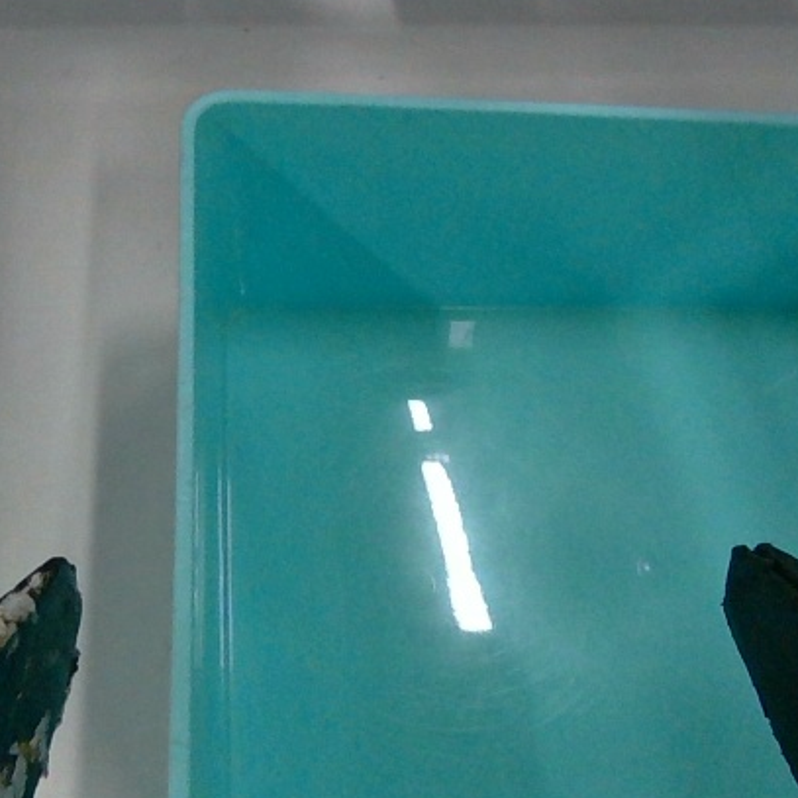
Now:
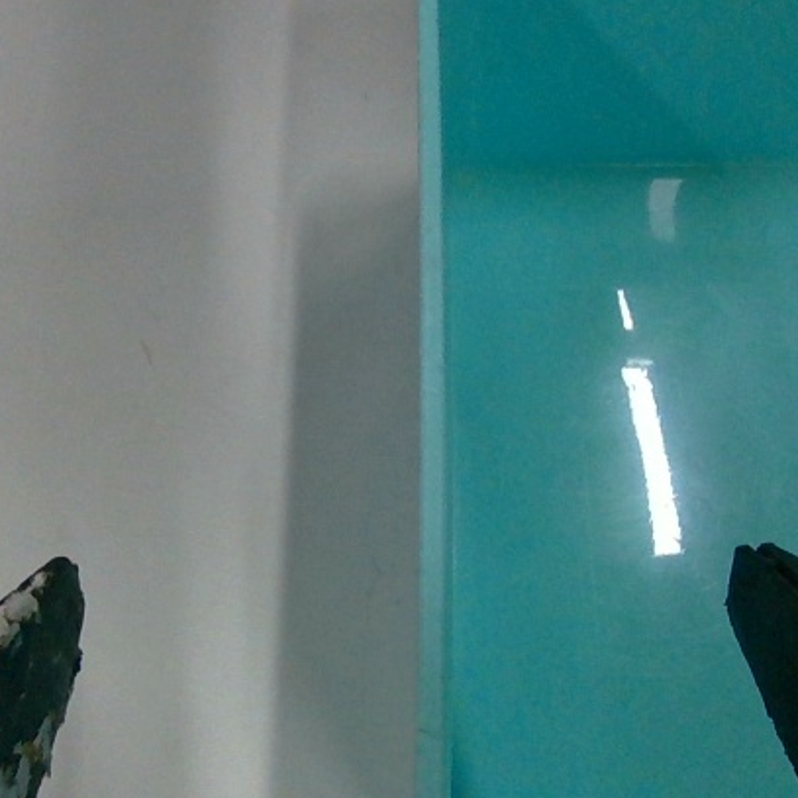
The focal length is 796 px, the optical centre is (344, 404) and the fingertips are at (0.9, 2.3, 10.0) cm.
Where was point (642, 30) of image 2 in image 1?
[362, 216]
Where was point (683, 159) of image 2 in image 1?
[411, 304]
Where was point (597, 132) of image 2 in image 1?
[343, 284]
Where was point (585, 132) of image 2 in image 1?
[334, 284]
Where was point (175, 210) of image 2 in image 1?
out of view
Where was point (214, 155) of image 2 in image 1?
[23, 293]
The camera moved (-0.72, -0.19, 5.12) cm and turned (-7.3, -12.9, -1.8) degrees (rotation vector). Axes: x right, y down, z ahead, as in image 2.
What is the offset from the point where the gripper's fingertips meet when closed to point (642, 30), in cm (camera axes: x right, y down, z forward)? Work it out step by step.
Match in image 1: (362, 216)
Lens distortion: small
Without the rotation = (362, 216) rotated by (7.3, 12.9, 1.8) degrees = (558, 100)
Parallax in x = 558 - 642 = -84 px
Pixels from centre = 558 - 344 = 214 px
Depth = (focal length * move right - pixels from centre * move ahead) / parallax = (796 * (-0.72) - 214 * 5.12) / (-84) = (-573.12 - 1095.68) / (-84) = -1668.8 / (-84) = 19.9 cm
Right of the camera: about 7.5 cm
Down from the camera: about -9.5 cm
Offset = (right, down, depth) - fingertips = (7.5, -9.5, 19.9) - (0.9, 2.3, 10.0) = (6.6, -11.8, 9.9) cm
Is that point where the fingertips would close? no
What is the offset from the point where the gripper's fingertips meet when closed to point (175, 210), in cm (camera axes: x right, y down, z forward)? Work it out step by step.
Match in image 1: out of view, so can't triangulate
Estimated depth: about 26.0 cm
Right of the camera = (x - centre x) * depth / focal length = (175 - 344) * 26.0 / 796 = -5.5 cm
Down from the camera = (y - centre y) * depth / focal length = (210 - 404) * 26.0 / 796 = -6.3 cm
Offset = (right, down, depth) - fingertips = (-5.5, -6.3, 26.0) - (0.9, 2.3, 10.0) = (-6.4, -8.6, 16.0) cm
Is that point where the fingertips would close? no
